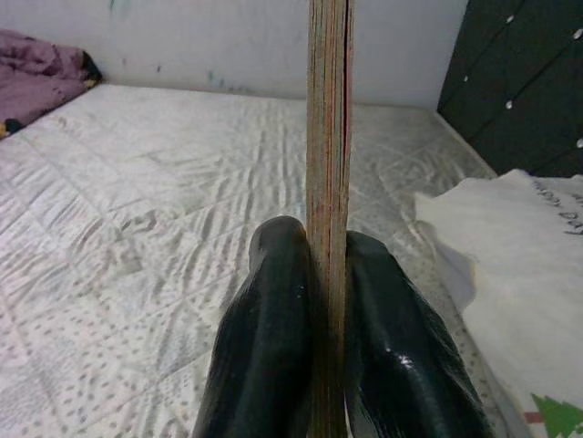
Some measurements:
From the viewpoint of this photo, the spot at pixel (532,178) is 65.0 centimeters away.
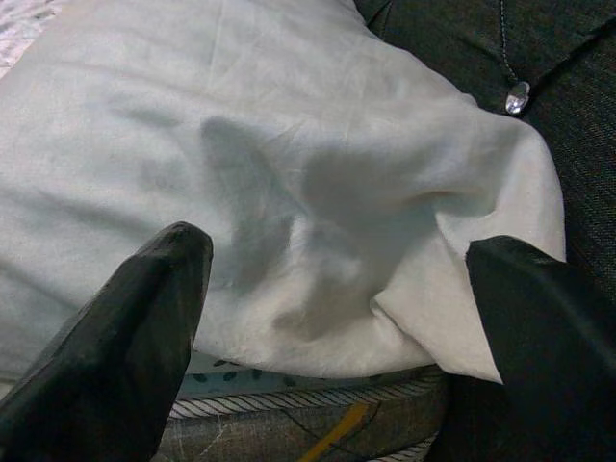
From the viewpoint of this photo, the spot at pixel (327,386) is 25.7 centimeters away.
